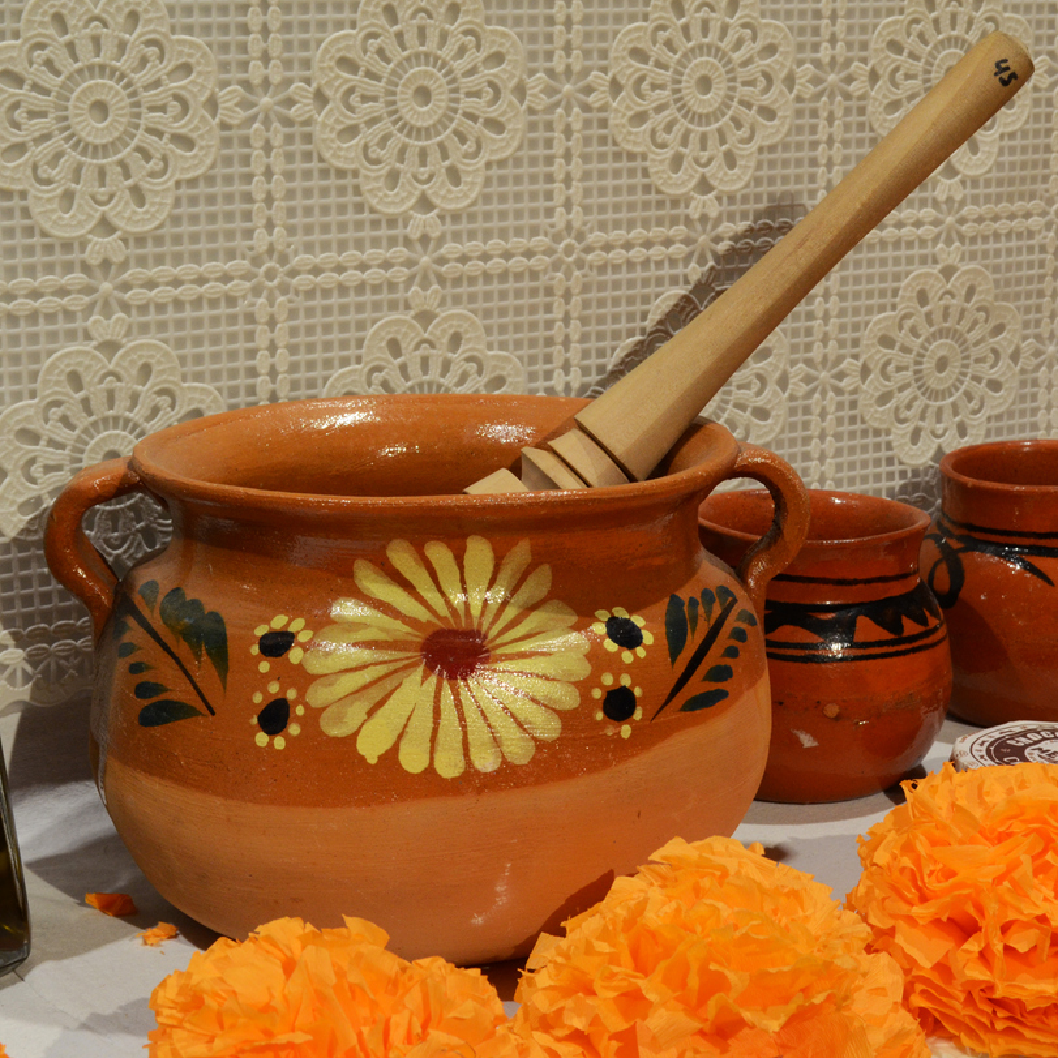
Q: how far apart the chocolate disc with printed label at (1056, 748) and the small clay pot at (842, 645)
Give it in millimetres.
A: ~89 millimetres
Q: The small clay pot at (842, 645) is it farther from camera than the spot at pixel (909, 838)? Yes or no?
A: yes
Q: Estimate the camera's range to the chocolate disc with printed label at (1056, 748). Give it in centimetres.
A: ~80.9 centimetres
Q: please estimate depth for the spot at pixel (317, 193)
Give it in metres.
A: ~0.782 metres
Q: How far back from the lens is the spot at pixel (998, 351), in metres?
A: ~0.939 metres
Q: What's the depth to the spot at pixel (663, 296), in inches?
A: ~33.5 inches
